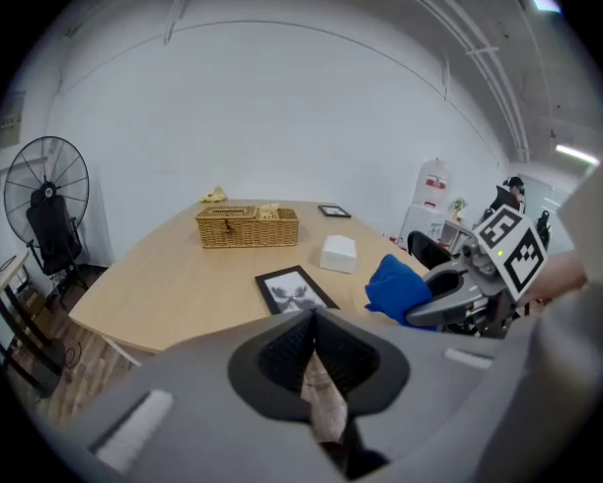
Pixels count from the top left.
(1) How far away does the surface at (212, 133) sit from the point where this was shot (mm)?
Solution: Roughly 797 mm.
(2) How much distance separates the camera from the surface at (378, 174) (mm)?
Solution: 1101 mm.
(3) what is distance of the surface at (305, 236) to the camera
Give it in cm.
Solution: Estimated at 56.1 cm.
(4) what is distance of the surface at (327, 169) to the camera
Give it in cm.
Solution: It's 103.4 cm away.
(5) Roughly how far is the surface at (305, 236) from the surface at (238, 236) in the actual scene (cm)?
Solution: Roughly 24.3 cm in a straight line.
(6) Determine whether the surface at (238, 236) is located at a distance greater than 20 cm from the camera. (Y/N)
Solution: Y
